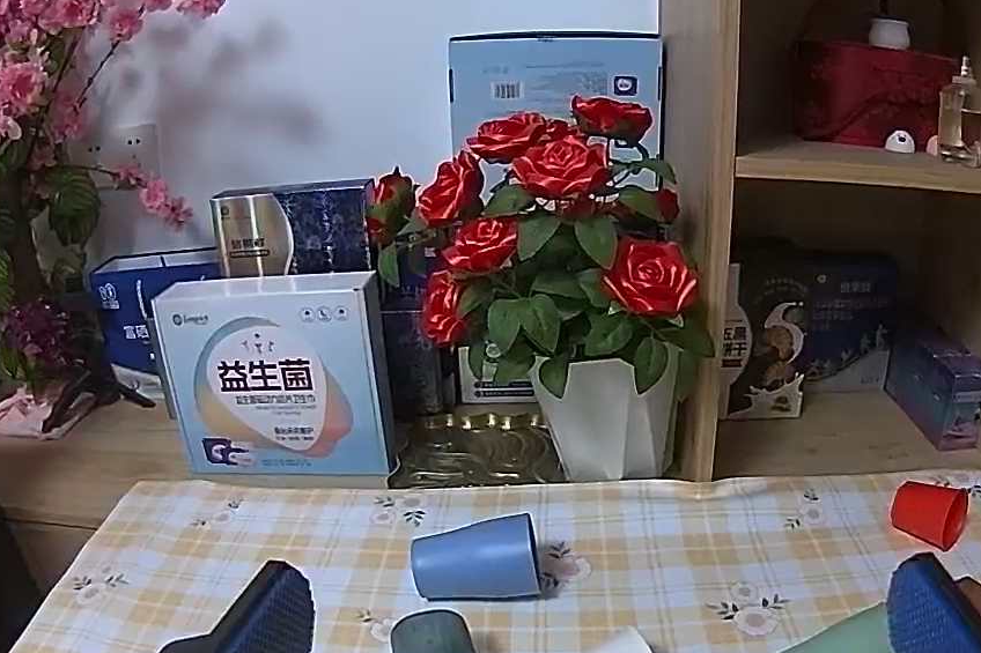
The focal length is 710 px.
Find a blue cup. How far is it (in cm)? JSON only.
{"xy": [481, 562], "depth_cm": 57.4}
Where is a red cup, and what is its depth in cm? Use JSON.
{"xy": [924, 510], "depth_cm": 65.2}
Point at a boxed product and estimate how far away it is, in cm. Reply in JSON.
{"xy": [275, 369], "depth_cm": 77.1}
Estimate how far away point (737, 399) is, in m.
0.96
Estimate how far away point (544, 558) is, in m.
0.66
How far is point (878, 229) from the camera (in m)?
1.02
